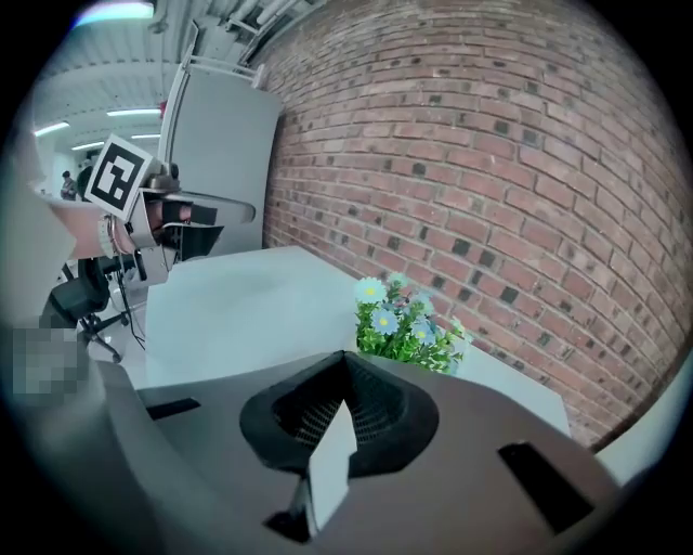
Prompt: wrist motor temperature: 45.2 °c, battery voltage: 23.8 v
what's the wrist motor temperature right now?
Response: the wrist motor is at 45.2 °c.

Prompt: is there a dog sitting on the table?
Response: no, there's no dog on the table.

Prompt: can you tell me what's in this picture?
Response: a gripper's view of a white table with some blue and white flowers on it, next to a brick wall, with another hand-held device on the left.

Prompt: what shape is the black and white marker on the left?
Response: it's square.

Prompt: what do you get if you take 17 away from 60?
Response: you get 43.

Prompt: Would you say the point at (208, 190) is behind the point at (453, 271), depth-wise, from the camera's view? (Y/N)
Response: Y

Prompt: Is the point at (317, 335) more than 6.2 in from where the picture was taken? (Y/N)
Response: Y

